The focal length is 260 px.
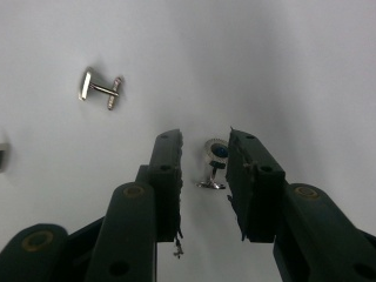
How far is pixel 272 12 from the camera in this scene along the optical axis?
0.14 m

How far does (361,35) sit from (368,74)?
23mm

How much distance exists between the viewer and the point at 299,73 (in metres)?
0.15

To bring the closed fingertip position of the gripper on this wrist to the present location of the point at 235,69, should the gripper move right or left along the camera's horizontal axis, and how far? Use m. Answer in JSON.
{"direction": "right", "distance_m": 0.021}

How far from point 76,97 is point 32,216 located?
7.0 cm

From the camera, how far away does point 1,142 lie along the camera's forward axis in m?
0.13

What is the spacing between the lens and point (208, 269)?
0.16 metres

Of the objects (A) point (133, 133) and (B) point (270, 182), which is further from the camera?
(A) point (133, 133)

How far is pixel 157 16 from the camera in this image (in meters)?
0.13

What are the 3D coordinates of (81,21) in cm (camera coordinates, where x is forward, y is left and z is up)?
(12.6, 5.4, 6.0)

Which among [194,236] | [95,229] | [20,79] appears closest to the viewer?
[95,229]

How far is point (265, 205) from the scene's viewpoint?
0.08m

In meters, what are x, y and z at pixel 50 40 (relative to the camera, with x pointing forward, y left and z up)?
(0.125, 0.069, 0.050)

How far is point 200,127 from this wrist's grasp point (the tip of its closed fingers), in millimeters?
34

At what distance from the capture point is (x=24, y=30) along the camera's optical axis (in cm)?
12.2

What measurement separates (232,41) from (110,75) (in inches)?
2.67

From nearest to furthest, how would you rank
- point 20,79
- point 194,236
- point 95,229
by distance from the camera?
point 95,229 < point 20,79 < point 194,236

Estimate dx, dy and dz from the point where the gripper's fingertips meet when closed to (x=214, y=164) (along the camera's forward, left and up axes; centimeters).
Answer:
(2.6, -0.9, -0.6)

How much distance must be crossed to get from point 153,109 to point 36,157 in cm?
6.6

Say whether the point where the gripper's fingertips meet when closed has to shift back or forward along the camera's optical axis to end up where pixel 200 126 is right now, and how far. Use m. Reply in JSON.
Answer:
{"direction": "forward", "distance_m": 0.031}

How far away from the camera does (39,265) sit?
0.05 metres

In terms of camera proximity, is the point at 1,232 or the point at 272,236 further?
the point at 1,232

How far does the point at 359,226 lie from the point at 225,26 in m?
0.16

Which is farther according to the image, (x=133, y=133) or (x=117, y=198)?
(x=133, y=133)

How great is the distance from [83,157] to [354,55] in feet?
0.55

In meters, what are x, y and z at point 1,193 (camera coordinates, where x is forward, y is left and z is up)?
(0.131, 0.099, -0.028)

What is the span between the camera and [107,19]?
12.8cm
